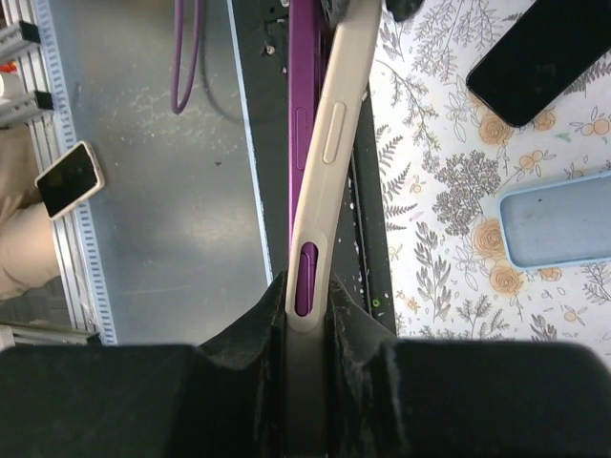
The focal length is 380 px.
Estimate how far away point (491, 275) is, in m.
0.374
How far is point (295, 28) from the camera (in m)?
0.108
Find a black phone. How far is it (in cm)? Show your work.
Location: (543, 57)
Endpoints: (516, 22), (576, 79)
Size in the image = √((576 − 516)² + (79 − 22)²) = 83 px
Physical size ≈ 7.1 cm
Depth = focal length × physical size / size in the image = 380 × 7.1 / 83 = 32.5 cm
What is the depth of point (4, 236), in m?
0.776
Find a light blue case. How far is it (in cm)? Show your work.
Location: (559, 224)
Endpoints: (552, 180), (563, 265)
Size in the image = √((563 − 552)² + (265 − 180)²) = 86 px
Physical size ≈ 7.9 cm
Depth = focal length × physical size / size in the image = 380 × 7.9 / 86 = 34.9 cm
